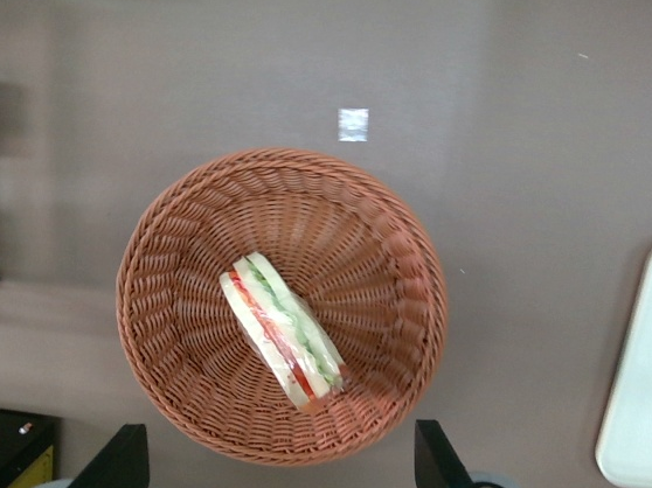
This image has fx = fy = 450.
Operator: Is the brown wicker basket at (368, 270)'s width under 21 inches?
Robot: yes
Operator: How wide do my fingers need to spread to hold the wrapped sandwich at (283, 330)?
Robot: about 2.1 inches
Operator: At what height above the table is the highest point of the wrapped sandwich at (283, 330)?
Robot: about 4.8 inches
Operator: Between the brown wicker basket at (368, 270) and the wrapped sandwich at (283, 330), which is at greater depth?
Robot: the brown wicker basket
